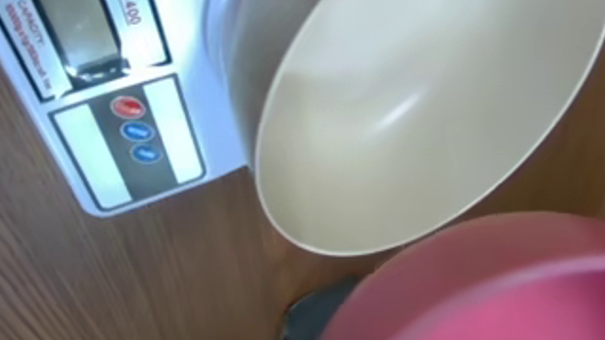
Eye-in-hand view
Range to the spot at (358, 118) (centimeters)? 30.7 cm
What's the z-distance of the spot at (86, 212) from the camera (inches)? 12.7 in
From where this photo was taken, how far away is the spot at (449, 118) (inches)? 12.1 in
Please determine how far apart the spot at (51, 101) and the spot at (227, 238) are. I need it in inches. 6.6 in
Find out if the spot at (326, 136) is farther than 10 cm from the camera Yep
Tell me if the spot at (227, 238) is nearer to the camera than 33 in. Yep
